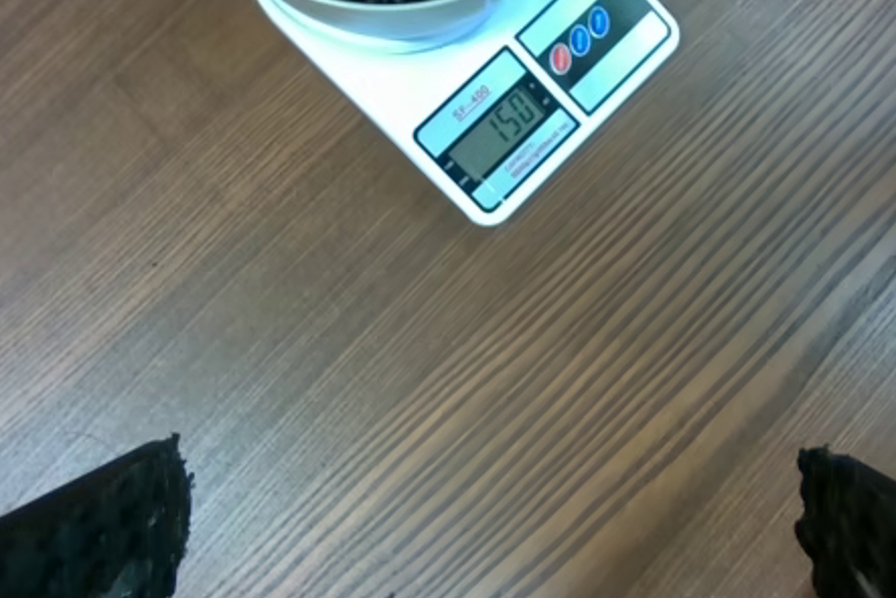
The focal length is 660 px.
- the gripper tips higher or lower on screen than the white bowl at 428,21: Lower.
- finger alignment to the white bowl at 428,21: Left by 3.3 centimetres and up by 3.8 centimetres.
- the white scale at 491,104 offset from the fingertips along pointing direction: 25.5 centimetres.
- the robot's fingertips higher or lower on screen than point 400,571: Higher.
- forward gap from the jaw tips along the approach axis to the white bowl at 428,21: 21.2 centimetres.
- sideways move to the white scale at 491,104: Left by 0.9 centimetres.
